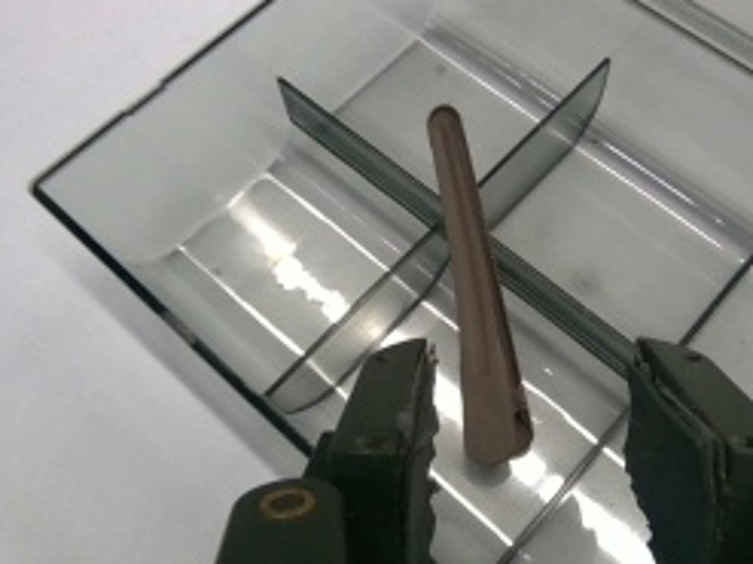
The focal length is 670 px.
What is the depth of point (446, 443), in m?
0.160
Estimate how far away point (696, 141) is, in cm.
18.8
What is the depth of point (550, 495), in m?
0.156
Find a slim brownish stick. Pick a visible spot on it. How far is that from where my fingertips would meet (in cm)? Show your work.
Where the fingertips would meet: pixel (526, 394), depth: about 11.2 cm
Slim brownish stick: pixel (495, 410), depth: about 13.2 cm
Forward = object depth - fingertip depth = 13.2 - 11.2 = 2.0 cm
Right of the fingertips: about -0.5 cm
Down from the fingertips: about 0.4 cm
Straight-line distance = sqrt(forward^2 + right^2 + down^2) = sqrt(2.0^2 + (-0.5)^2 + 0.4^2) = 2.1 cm
